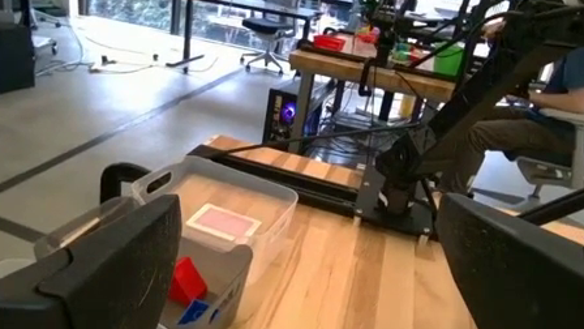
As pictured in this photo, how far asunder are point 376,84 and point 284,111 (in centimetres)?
85.6

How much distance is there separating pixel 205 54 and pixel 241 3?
95.8 cm

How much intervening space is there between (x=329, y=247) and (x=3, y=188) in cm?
209.9

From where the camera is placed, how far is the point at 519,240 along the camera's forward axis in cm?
8.0

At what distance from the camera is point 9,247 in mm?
1727

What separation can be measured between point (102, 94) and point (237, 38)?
1.958m

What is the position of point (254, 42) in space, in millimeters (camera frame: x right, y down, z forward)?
(-442, -1435, 4882)

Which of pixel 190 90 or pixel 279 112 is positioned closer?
pixel 279 112

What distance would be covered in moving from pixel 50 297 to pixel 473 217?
81 millimetres

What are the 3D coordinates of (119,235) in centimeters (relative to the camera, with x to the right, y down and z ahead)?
(-3.3, 1.3, 7.9)

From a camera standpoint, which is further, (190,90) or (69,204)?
(190,90)

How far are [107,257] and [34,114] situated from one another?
3.405 m

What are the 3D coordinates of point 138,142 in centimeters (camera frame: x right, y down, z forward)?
(-101.4, -14.4, 275.0)

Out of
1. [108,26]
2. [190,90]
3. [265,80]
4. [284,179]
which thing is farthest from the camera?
[108,26]

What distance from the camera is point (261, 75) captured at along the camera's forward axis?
15.315 feet

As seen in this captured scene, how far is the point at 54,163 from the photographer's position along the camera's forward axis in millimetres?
2361

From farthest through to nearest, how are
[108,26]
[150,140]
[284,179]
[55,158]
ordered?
1. [108,26]
2. [150,140]
3. [55,158]
4. [284,179]

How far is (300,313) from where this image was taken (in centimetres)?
50.3

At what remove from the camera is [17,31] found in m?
3.199

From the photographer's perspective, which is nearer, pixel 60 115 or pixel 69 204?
pixel 69 204

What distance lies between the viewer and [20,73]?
332.1 centimetres

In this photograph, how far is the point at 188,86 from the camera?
395.9 centimetres

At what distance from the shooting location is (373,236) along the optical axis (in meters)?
0.672
